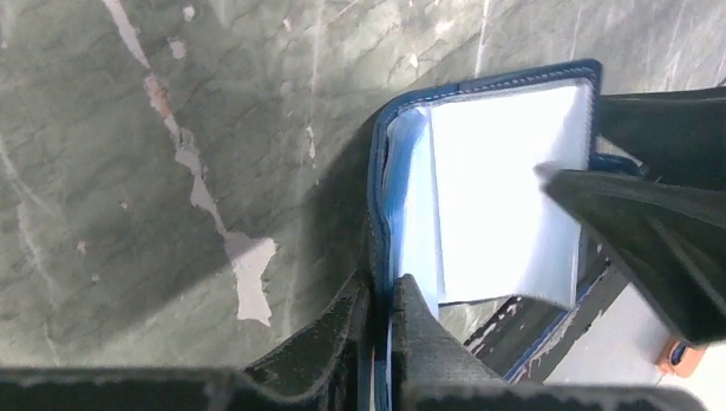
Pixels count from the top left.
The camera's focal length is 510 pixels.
(1) Depth difference? the holder at pixel <497, 206> vs. the surface at <85, 65>. I need it in cm. Reply in plain English.
Solution: Roughly 8.1 centimetres farther from the camera.
(2) Need depth of the surface at <300, 139> from the camera. I need it in cm. Reply in plain English.
Solution: Maybe 15.8 centimetres.
(3) Is the distance from the camera to the surface at <39, 247> smaller than the distance from the camera to the surface at <289, 254>?
Solution: yes
(4) I want to know how far the surface at <207, 126> is from the camera. I need it in cm. Reply in plain English.
Solution: Somewhere near 13.7 centimetres.
(5) Tell me how far into the scene the surface at <652, 254> sits, measured from the camera. I need it in cm. Reply in plain English.
Solution: It's roughly 17.3 centimetres from the lens.
(6) depth of the surface at <494, 15>
I need it in cm. Reply in plain English.
Solution: About 19.8 centimetres.
